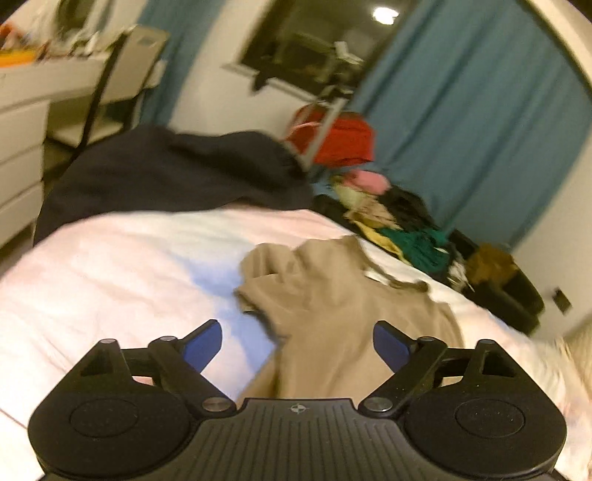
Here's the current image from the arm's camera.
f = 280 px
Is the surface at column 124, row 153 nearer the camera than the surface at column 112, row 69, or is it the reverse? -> The nearer one is the surface at column 124, row 153.
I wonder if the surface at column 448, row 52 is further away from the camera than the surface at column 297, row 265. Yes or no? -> yes
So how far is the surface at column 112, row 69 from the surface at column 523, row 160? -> Just about 2237 mm.
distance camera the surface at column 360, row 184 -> Its depth is about 1282 mm.
